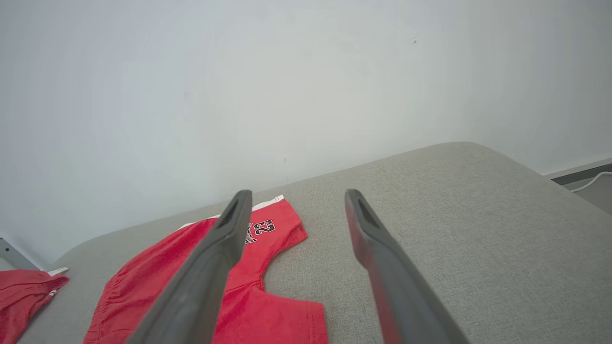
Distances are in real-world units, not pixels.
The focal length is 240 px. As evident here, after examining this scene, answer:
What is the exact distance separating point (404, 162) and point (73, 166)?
0.893 metres

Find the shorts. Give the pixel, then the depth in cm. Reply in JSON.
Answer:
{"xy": [277, 315], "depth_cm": 24.2}

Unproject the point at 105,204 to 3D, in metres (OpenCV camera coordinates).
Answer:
(-0.622, 0.105, 0.718)

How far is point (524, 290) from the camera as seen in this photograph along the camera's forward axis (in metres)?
0.216

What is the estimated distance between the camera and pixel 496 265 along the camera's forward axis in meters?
0.242

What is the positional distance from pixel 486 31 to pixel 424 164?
362 mm

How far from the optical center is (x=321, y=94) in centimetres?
57.1

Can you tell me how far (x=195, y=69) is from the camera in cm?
54.5

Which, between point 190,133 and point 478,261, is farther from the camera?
point 190,133

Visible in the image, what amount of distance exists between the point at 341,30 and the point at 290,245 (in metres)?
0.464

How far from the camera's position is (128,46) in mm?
522

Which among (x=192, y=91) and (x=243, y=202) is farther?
(x=192, y=91)

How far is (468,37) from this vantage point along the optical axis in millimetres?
515

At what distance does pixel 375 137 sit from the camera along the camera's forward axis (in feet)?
2.040

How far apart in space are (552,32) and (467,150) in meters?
0.385

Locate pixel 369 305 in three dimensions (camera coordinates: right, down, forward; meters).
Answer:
(0.068, 0.141, 0.242)

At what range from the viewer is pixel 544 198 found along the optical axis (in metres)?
0.303

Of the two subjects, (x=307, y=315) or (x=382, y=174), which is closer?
(x=307, y=315)
